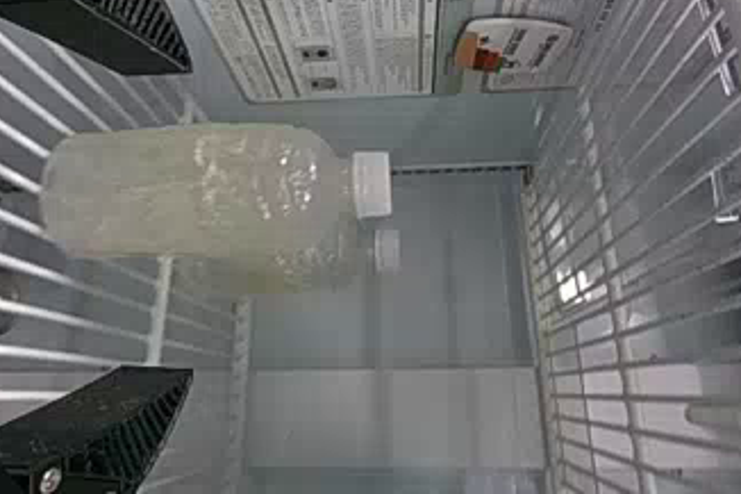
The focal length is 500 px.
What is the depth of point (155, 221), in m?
0.217
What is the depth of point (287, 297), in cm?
49.6
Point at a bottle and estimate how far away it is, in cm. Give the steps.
Pixel: (217, 192)
Edge pixels: (44, 190), (389, 190)
Apparent size = 389 − 44 = 345 px
True size ≈ 15.7 cm
Depth = focal length × true size ÷ apparent size = 500 × 15.7 ÷ 345 = 22.8 cm
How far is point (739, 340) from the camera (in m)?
0.439
